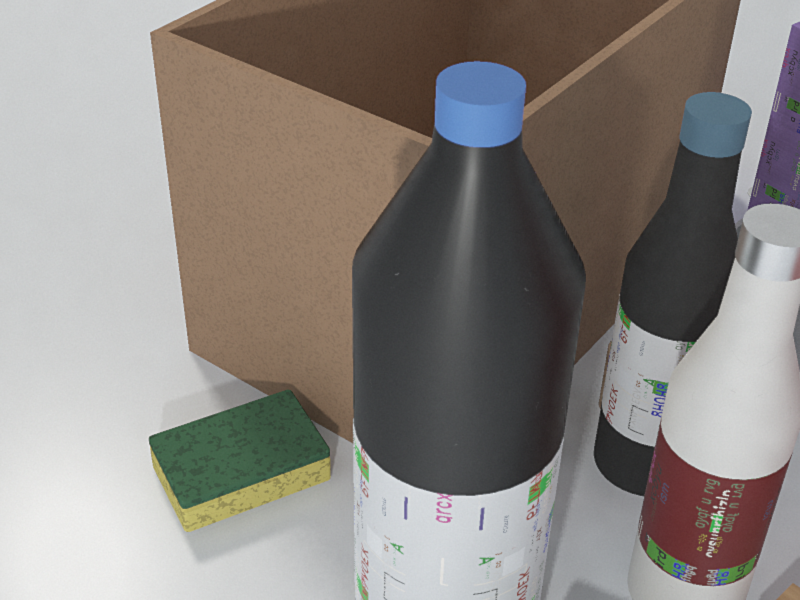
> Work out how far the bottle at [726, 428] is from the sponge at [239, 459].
Around 26.9 centimetres, point to point.
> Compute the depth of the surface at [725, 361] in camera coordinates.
The depth is 51.2 centimetres.
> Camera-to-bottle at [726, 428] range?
I'd say 51.9 centimetres.
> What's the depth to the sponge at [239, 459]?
It's roughly 65.9 centimetres from the lens.
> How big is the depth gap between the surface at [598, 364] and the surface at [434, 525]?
The gap is 28.0 centimetres.
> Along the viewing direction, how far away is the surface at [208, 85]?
62.0 centimetres or so.
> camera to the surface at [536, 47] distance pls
Somewhere near 84.9 centimetres.
